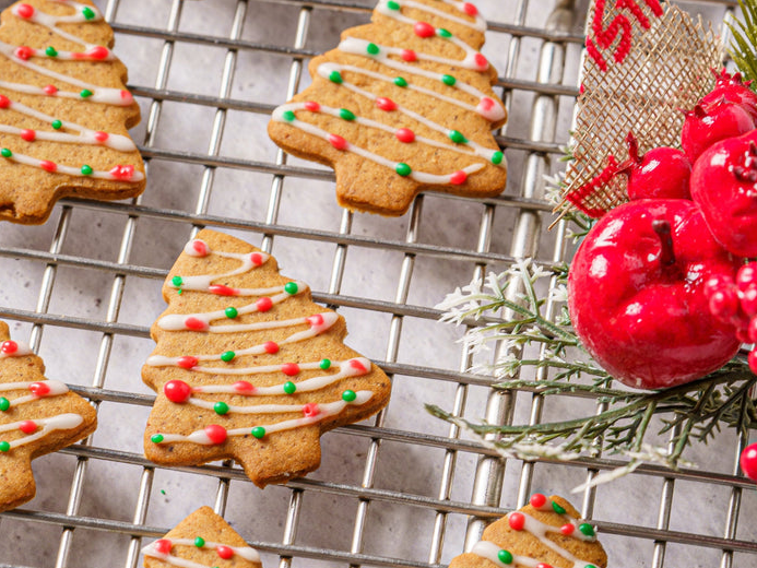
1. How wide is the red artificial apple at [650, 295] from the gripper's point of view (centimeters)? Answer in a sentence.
The real-world width of the red artificial apple at [650, 295] is close to 5 cm.
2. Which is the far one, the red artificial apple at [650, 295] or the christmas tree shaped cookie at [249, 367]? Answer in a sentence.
Of the red artificial apple at [650, 295] and the christmas tree shaped cookie at [249, 367], the more remote from the camera is the christmas tree shaped cookie.
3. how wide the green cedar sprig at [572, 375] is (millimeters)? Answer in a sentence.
The green cedar sprig at [572, 375] has a width of 52 mm.
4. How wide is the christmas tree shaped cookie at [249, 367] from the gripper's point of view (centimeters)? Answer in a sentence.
The estimated width of the christmas tree shaped cookie at [249, 367] is 7 cm.
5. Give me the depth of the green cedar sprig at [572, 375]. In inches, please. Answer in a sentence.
The range from the camera to the green cedar sprig at [572, 375] is 20 in.
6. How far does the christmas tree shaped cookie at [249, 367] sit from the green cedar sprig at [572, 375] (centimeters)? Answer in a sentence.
The vector from the green cedar sprig at [572, 375] to the christmas tree shaped cookie at [249, 367] has a length of 9 cm.
